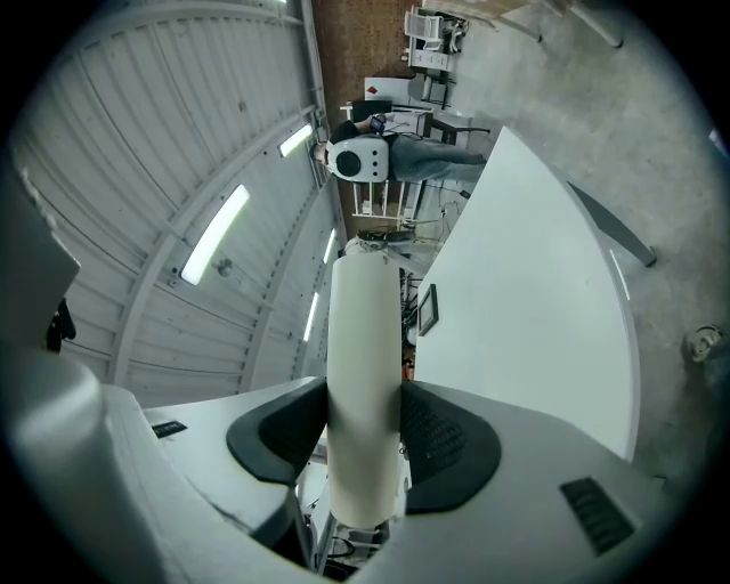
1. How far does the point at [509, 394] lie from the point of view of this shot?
Around 14.3 cm.
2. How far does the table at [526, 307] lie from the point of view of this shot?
Around 14.5 cm.
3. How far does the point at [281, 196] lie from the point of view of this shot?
Around 275.7 cm.
